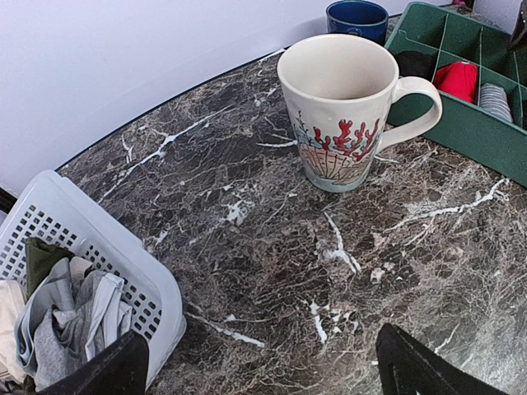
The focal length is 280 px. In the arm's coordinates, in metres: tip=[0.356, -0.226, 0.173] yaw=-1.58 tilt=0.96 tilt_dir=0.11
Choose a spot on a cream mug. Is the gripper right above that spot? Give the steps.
Cream mug: pixel (339, 78)
Where the gripper would land: (293, 348)
Gap right in the image ≈ 0.066 m
Gap up in the image ≈ 0.213 m
Image right, in the arm's axes = (cos(yaw), sin(yaw)) = (cos(-1.58), sin(-1.58)) = (-0.009, -1.000)
Image up, in the arm's axes = (-sin(yaw), cos(yaw)) = (1.000, -0.009)
Move = gap right × image right + gap up × image up = 0.066 × (-0.009, -1.000) + 0.213 × (1.000, -0.009) = (0.212, -0.068) m
New position = tip + move = (0.356, -0.226) + (0.212, -0.068) = (0.568, -0.294) m
Distance to move = √(0.212² + (-0.068)²) = 0.223 m
Lined up (within 0.02 m)? 0.223 ≥ 0.02, so no
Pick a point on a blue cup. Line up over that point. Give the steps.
Blue cup: pixel (359, 18)
Where the gripper would land: (293, 348)
Gap right in the image ≈ 0.144 m
Gap up in the image ≈ 0.414 m
Image right, in the arm's axes = (cos(yaw), sin(yaw)) = (cos(-1.58), sin(-1.58)) = (-0.009, -1.000)
Image up, in the arm's axes = (-sin(yaw), cos(yaw)) = (1.000, -0.009)
Move = gap right × image right + gap up × image up = 0.144 × (-0.009, -1.000) + 0.414 × (1.000, -0.009) = (0.413, -0.148) m
New position = tip + move = (0.356, -0.226) + (0.413, -0.148) = (0.769, -0.374) m
Distance to move = √(0.413² + (-0.148)²) = 0.439 m
Lined up before moving (within 0.02 m)? 0.439 ≥ 0.02, so no
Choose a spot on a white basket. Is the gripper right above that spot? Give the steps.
White basket: pixel (53, 211)
Where the gripper would land: (293, 348)
Gap right in the image ≈ -0.272 m
Gap up in the image ≈ 0.132 m
Image right, in the arm's axes = (cos(yaw), sin(yaw)) = (cos(-1.58), sin(-1.58)) = (-0.009, -1.000)
Image up, in the arm's axes = (-sin(yaw), cos(yaw)) = (1.000, -0.009)
Move = gap right × image right + gap up × image up = -0.272 × (-0.009, -1.000) + 0.132 × (1.000, -0.009) = (0.134, 0.271) m
New position = tip + move = (0.356, -0.226) + (0.134, 0.271) = (0.490, 0.045) m
Distance to move = √(0.134² + 0.271²) = 0.302 m
Lined up (within 0.02 m)? 0.302 ≥ 0.02, so no
